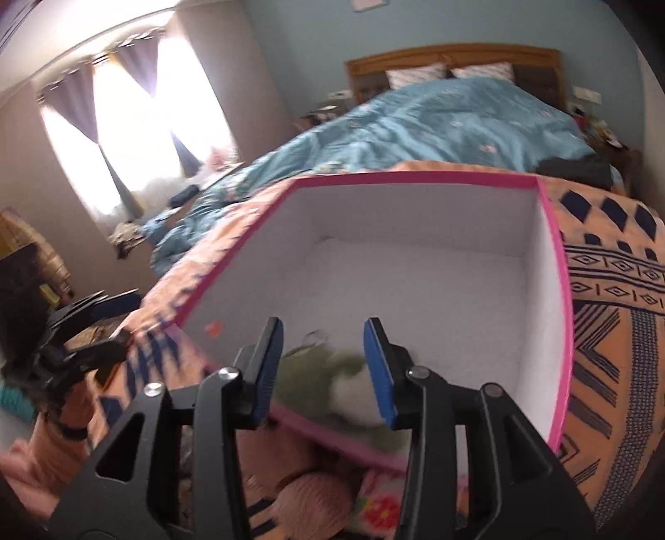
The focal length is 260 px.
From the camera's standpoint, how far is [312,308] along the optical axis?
0.978 feet

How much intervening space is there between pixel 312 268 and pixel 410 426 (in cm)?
29.0

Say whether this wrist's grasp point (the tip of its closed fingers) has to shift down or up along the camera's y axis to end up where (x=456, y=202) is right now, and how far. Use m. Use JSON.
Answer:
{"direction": "up", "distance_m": 0.095}

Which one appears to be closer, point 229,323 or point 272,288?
point 229,323

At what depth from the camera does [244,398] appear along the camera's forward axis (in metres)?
0.069

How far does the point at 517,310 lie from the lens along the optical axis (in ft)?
0.630

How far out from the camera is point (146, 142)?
66.94 inches

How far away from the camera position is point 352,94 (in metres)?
1.887

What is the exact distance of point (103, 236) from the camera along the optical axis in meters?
1.402

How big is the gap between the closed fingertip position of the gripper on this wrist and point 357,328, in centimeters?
13.6

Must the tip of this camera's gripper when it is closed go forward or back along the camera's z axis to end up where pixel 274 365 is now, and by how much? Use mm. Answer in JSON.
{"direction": "back", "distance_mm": 36}

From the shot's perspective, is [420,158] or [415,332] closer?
[415,332]

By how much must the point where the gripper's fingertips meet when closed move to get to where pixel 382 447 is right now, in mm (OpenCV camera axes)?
(45, 105, 23)

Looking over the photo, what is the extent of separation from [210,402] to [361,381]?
12.6cm

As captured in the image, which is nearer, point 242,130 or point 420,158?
point 420,158

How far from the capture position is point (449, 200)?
23.0cm

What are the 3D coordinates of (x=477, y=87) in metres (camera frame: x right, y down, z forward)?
(0.866, -0.967, 0.983)

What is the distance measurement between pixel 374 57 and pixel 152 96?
1.946m

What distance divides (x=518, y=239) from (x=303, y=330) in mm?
258

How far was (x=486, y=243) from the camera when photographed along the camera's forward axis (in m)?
0.240

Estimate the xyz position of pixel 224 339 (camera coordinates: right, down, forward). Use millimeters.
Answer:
(-107, 87, 257)

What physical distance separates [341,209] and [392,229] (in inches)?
2.67

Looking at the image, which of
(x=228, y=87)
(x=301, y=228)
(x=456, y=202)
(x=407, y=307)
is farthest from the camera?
(x=228, y=87)

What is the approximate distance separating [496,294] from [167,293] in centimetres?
54.6

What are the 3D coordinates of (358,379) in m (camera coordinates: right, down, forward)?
(0.026, 0.083, 0.164)

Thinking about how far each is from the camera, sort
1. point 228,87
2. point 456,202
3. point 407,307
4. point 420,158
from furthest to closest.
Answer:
point 228,87, point 420,158, point 407,307, point 456,202

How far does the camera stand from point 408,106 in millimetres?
1113
